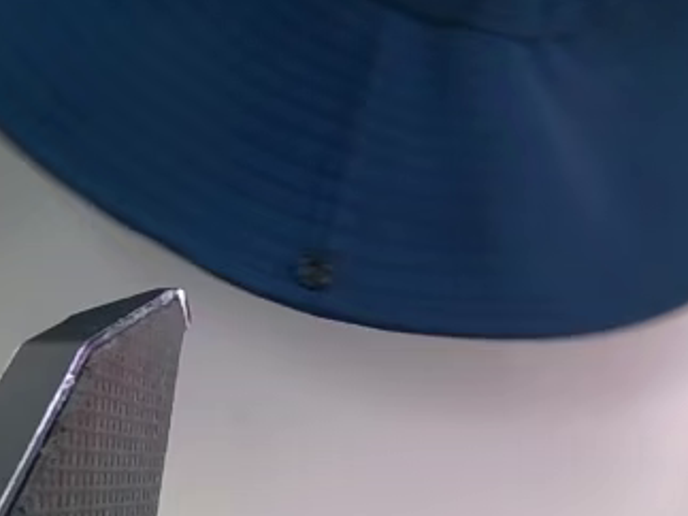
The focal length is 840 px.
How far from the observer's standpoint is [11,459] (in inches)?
2.50

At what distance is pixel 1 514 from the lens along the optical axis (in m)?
0.059

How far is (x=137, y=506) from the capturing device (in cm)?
8.3

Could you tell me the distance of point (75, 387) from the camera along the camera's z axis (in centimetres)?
7.1

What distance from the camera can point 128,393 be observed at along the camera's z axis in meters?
0.082

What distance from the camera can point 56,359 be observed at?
74 mm

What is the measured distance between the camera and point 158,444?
0.092 metres

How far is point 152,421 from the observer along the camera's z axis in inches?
3.52
